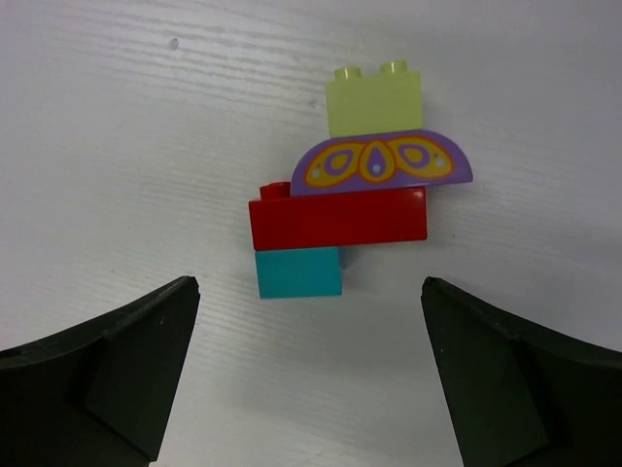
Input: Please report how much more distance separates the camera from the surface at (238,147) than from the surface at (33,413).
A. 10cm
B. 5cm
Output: A. 10cm
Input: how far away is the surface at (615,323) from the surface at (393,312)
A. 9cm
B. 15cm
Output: A. 9cm
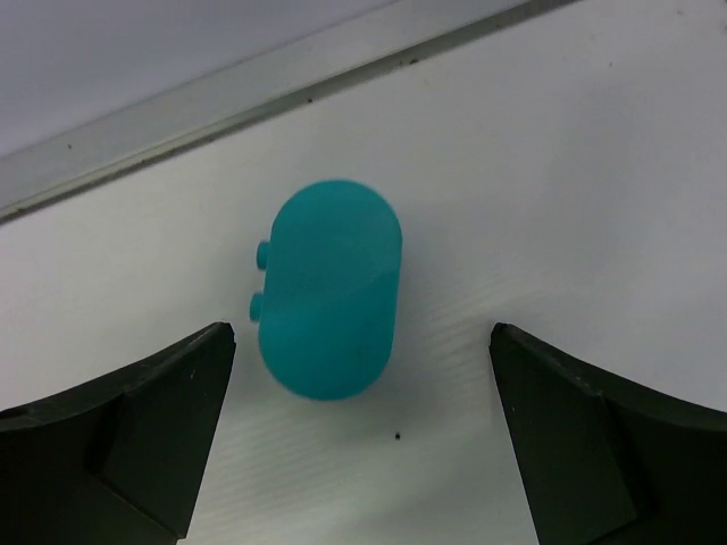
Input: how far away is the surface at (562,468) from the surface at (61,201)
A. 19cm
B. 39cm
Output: A. 19cm
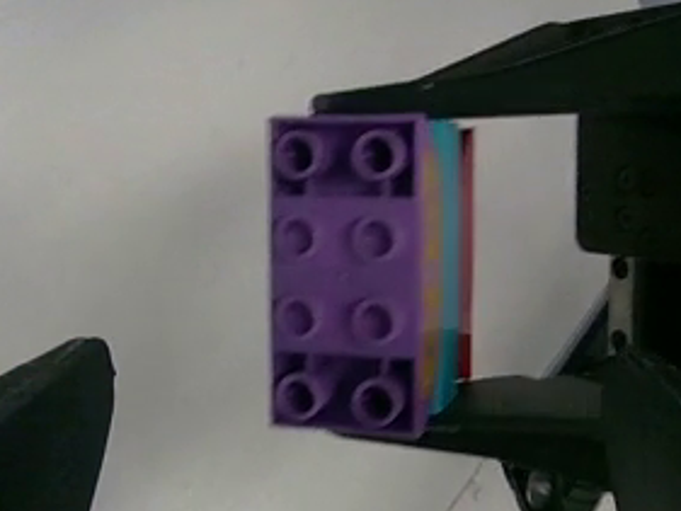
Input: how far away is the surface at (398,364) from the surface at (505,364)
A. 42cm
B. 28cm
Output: A. 42cm
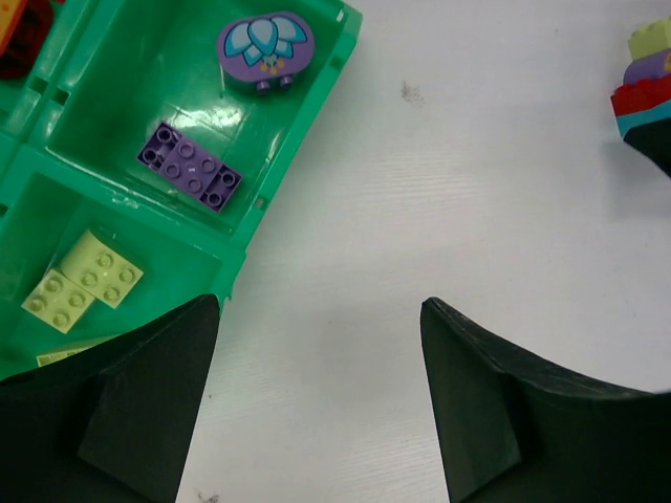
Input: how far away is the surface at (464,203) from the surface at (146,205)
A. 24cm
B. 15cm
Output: A. 24cm
